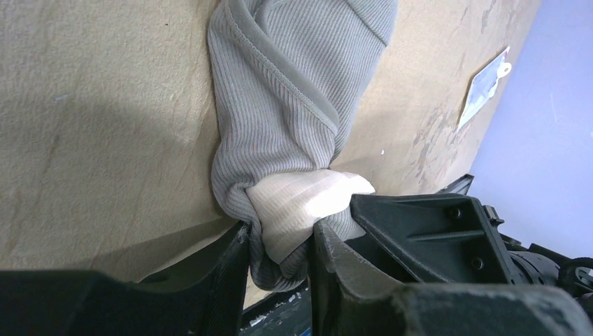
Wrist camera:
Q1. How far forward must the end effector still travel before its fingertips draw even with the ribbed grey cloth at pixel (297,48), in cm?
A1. ~4.0 centimetres

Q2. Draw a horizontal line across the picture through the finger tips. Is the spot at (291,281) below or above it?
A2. below

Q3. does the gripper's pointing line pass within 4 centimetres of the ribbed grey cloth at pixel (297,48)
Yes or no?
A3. no

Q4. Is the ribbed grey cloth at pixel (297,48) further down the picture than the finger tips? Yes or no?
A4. no

